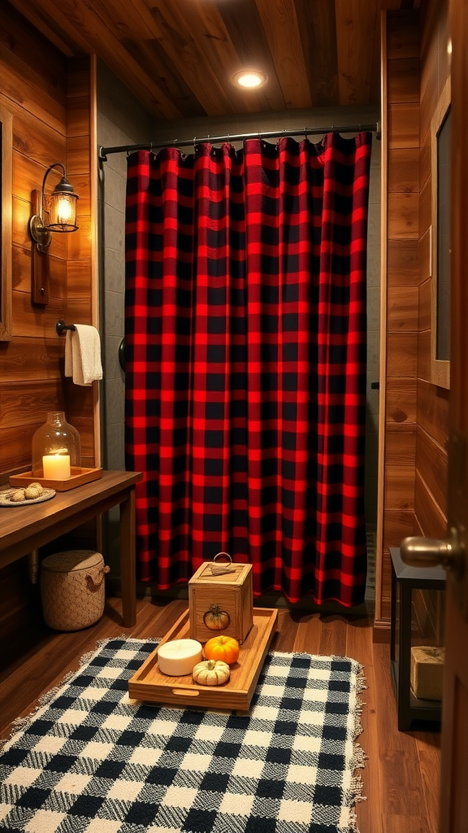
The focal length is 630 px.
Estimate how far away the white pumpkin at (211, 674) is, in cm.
197.2
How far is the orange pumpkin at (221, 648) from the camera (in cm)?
205.7
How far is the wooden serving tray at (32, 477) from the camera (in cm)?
229.5
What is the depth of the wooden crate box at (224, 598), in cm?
218.6
